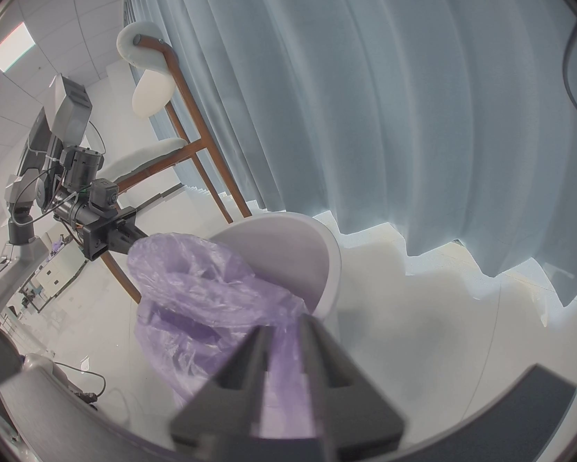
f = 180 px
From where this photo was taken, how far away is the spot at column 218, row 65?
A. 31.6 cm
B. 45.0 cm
B

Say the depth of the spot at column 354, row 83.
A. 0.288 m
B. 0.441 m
A

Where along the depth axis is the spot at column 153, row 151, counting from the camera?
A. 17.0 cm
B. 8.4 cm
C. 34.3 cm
C

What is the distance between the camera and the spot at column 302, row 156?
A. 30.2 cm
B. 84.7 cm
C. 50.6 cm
C

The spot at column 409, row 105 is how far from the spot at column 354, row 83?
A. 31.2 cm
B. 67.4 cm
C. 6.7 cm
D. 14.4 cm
D

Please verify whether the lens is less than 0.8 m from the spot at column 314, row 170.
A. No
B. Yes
B

